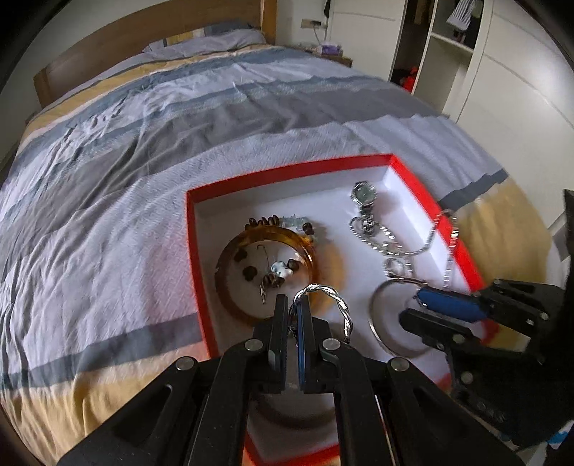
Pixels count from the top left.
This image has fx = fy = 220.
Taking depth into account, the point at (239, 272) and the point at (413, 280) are 143mm apart.
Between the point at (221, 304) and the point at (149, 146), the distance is 276mm.
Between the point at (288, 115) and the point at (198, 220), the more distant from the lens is the point at (288, 115).
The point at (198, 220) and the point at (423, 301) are 187mm apart.
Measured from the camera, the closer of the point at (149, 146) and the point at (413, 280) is the point at (413, 280).
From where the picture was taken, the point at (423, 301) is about 142mm away.
